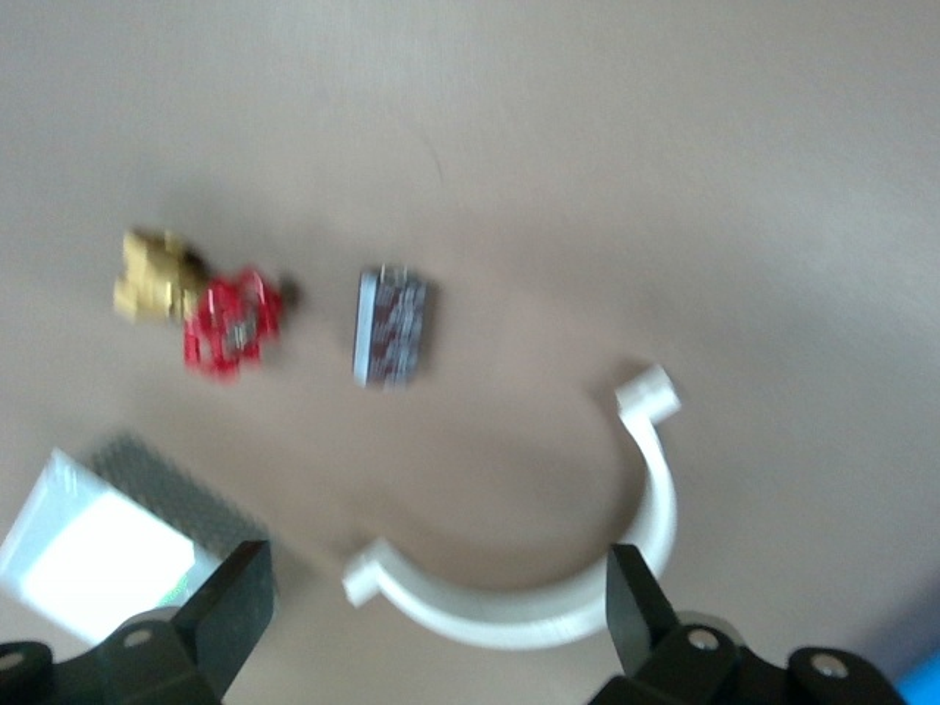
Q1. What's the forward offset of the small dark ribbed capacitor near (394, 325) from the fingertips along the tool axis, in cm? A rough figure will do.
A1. 10 centimetres

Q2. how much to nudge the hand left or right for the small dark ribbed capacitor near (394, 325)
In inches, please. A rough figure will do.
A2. 1 inch to the left

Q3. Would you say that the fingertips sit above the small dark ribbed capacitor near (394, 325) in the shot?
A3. no

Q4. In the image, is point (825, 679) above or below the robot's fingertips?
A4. below

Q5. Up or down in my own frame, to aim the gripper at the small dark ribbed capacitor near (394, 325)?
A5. up

